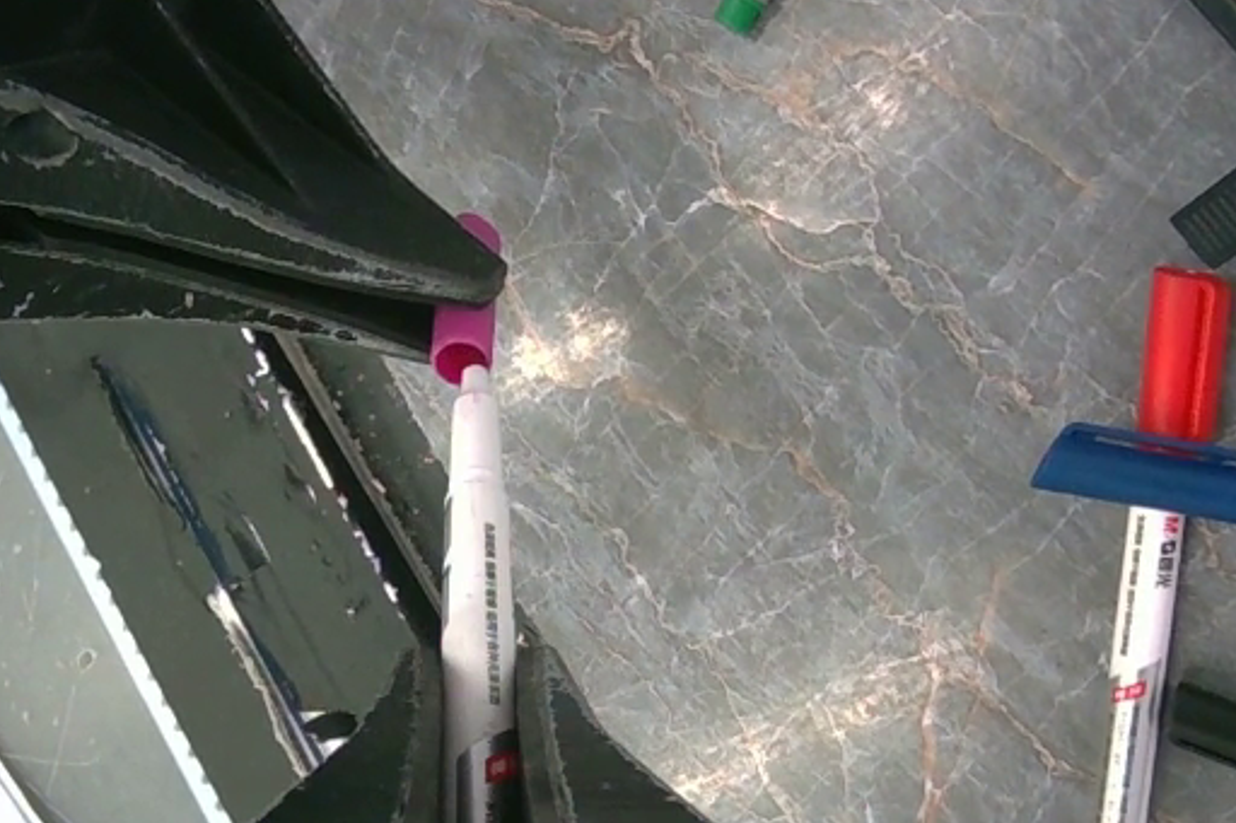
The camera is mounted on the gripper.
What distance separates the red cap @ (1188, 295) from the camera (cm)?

20.4 centimetres

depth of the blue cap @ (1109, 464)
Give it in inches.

8.1 inches

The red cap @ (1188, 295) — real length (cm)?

3.2 centimetres

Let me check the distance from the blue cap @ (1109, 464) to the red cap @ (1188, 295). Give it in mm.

36 millimetres

